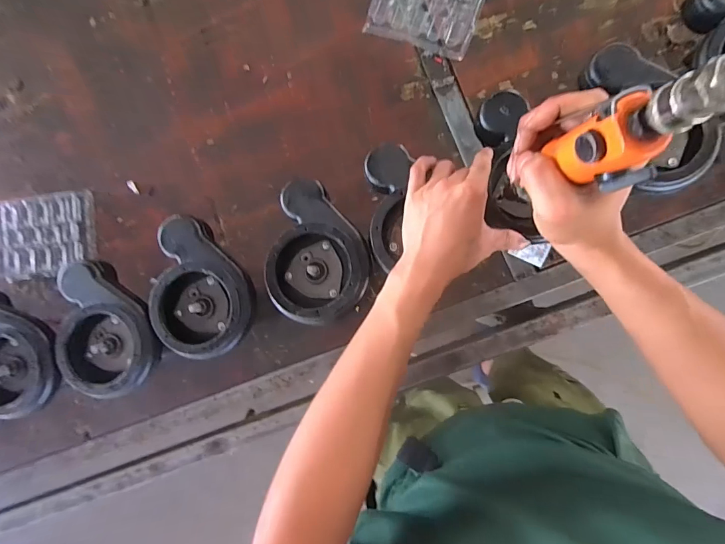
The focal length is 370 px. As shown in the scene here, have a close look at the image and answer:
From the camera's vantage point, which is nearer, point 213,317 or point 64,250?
point 213,317

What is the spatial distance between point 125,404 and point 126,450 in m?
0.086

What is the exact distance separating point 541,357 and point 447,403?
32.2 centimetres

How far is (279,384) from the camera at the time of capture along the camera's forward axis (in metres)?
0.609

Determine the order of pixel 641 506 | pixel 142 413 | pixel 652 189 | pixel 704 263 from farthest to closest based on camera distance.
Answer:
pixel 142 413 → pixel 704 263 → pixel 652 189 → pixel 641 506

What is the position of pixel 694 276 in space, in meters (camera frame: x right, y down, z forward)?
(0.482, 0.006, 0.543)

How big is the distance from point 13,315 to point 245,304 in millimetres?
299

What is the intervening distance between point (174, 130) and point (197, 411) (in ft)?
1.567

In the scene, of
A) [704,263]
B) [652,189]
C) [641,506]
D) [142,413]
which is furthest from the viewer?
[142,413]

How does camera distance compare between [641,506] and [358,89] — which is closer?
[641,506]

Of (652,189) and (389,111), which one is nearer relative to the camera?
(652,189)

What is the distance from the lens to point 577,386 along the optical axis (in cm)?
61.4

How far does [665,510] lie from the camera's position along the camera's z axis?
27.7cm

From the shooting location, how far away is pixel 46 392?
0.456 meters

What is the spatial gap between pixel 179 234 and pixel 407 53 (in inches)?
18.09

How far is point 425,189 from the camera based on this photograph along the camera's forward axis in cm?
38.1

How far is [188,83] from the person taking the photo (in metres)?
0.651

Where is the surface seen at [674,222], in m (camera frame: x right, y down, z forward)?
(0.479, -0.076, 0.573)

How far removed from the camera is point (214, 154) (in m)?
0.637

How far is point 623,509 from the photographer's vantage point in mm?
280

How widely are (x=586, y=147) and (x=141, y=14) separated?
31.36 inches

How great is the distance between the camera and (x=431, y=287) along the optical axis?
332 mm

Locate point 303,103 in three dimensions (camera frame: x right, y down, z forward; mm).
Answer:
(-101, -290, 641)
